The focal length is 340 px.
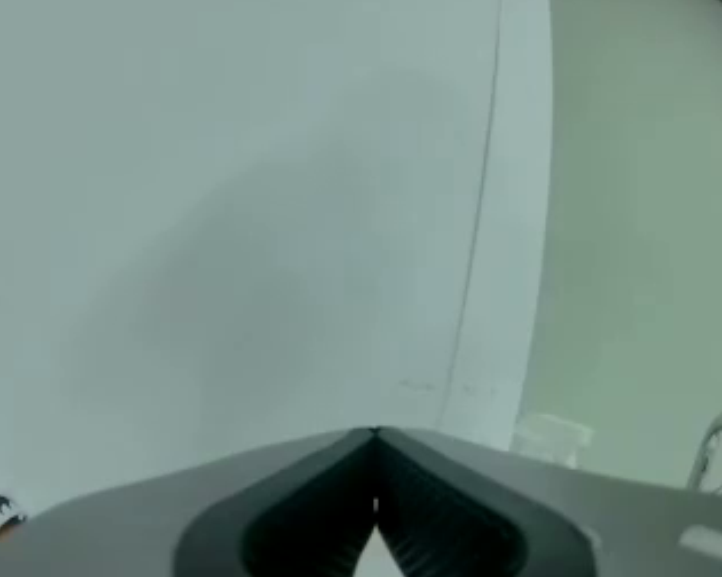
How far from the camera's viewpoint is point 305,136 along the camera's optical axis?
17.24 inches

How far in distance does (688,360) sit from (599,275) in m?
0.318

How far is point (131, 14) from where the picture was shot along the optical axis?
1.539 ft

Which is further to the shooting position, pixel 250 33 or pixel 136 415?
pixel 250 33

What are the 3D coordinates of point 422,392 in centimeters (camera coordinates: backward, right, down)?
(-40.8, 7.4, 12.7)

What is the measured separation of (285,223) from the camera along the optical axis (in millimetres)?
426

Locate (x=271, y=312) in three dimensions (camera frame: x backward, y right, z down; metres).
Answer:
(-0.416, -0.109, 0.030)

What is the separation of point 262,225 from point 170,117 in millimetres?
233

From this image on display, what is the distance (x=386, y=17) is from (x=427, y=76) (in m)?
0.137

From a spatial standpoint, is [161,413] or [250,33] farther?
[250,33]

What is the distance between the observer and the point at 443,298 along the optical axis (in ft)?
1.373

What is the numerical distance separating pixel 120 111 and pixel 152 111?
64 mm

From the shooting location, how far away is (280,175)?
0.433 m

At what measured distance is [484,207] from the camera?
0.429 m

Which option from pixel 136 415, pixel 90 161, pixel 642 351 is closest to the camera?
pixel 136 415

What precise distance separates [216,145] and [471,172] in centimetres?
35.1

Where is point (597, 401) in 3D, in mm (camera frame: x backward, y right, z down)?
(-593, 467, 235)

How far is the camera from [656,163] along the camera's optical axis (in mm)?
619

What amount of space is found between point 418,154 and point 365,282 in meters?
0.186

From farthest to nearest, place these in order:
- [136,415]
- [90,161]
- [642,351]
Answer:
[642,351] > [90,161] > [136,415]

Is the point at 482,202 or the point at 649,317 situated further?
the point at 649,317

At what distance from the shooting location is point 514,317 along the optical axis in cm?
41.7

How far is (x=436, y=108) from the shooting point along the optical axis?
0.441 metres
